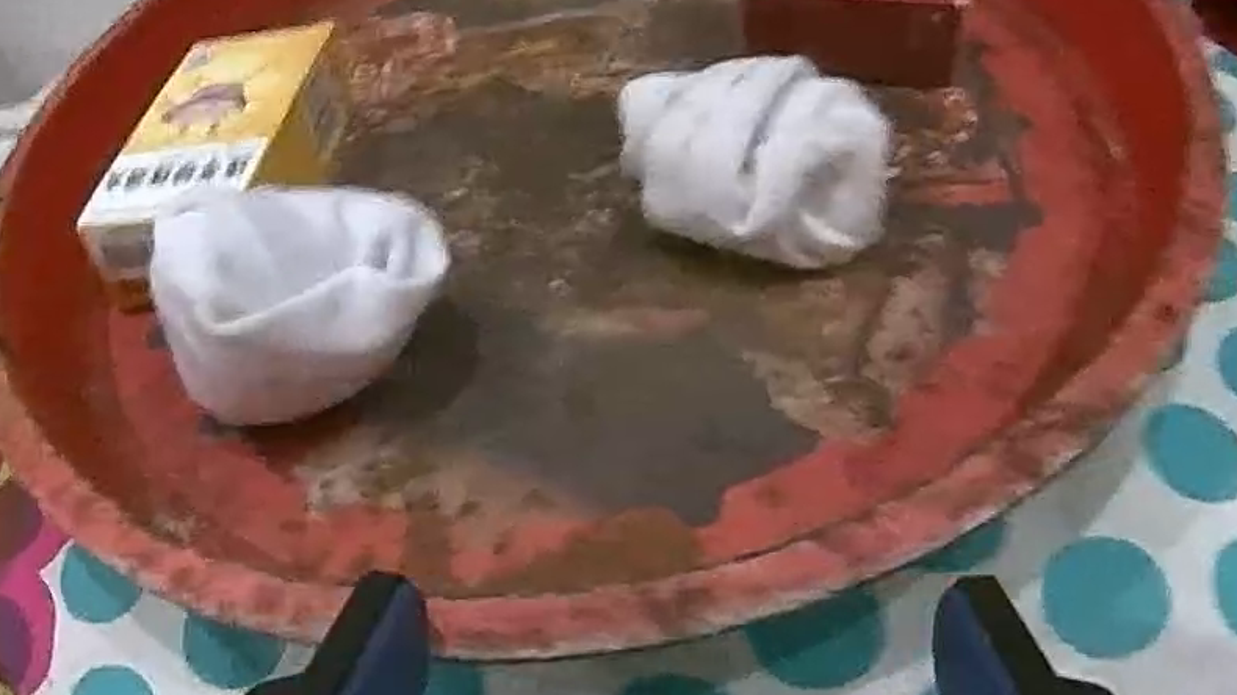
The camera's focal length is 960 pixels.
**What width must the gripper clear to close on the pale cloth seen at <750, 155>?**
Just about 5.9 cm.

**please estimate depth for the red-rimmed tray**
About 19.1 cm.

